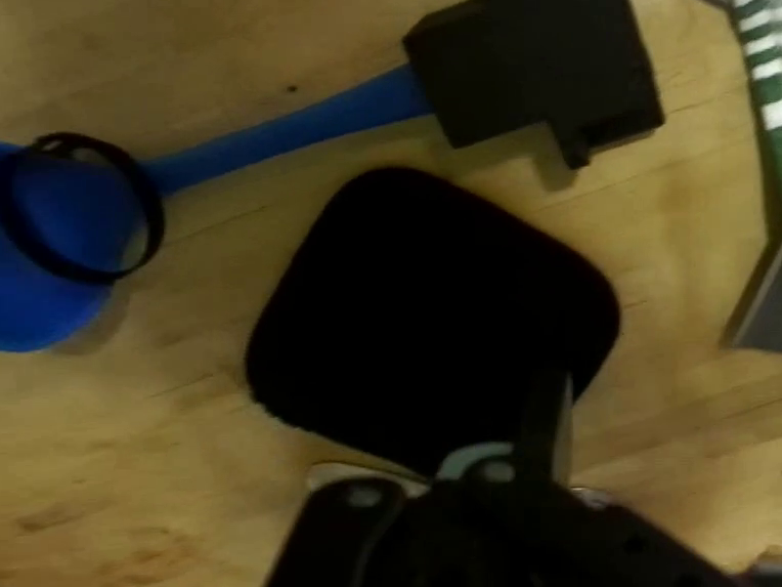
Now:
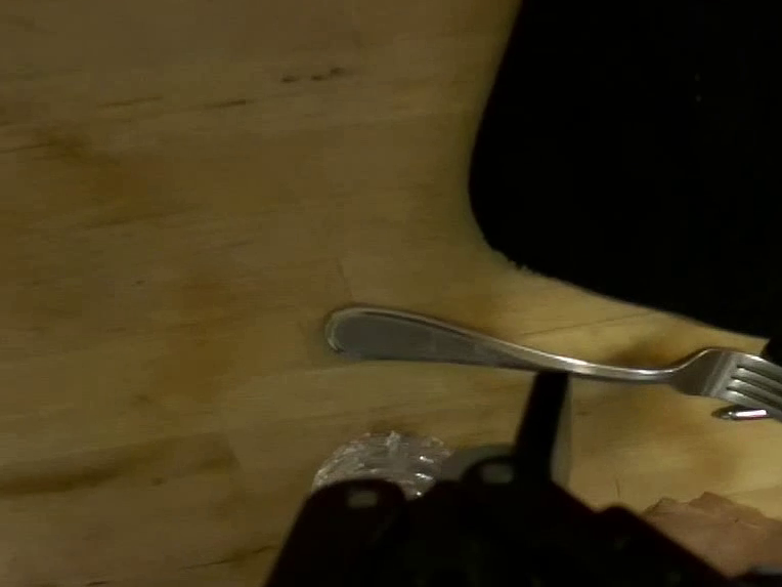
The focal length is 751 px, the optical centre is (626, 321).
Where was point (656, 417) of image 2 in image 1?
[745, 488]
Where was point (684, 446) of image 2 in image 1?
[772, 505]
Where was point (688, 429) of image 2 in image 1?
[769, 488]
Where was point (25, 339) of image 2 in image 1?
hidden
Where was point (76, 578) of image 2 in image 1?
out of view
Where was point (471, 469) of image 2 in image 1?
on the gripper
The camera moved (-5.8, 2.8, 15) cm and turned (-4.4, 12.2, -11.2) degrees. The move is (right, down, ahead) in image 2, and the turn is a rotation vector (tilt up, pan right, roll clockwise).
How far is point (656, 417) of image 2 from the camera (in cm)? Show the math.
Match in image 1: (745, 488)
Lens distortion: small
Without the rotation = (745, 488) rotated by (4.4, -12.2, 11.2) degrees = (556, 432)
Parallax in x = 556 - 656 = -100 px
Pixels from centre = 556 - 626 = -70 px
Depth = (focal length * move right - pixels from centre * move ahead) / parallax = (751 * (-5.8) - (-70) * 15) / (-100) = (-4355.8 - (-1050)) / (-100) = -3305.8 / (-100) = 33.1 cm
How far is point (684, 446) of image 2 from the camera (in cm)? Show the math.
Match in image 1: (772, 505)
Lens distortion: small
Without the rotation = (772, 505) rotated by (4.4, -12.2, 11.2) degrees = (579, 452)
Parallax in x = 579 - 684 = -105 px
Pixels from centre = 579 - 626 = -47 px
Depth = (focal length * move right - pixels from centre * move ahead) / parallax = (751 * (-5.8) - (-47) * 15) / (-105) = (-4355.8 - (-705)) / (-105) = -3650.8 / (-105) = 34.8 cm
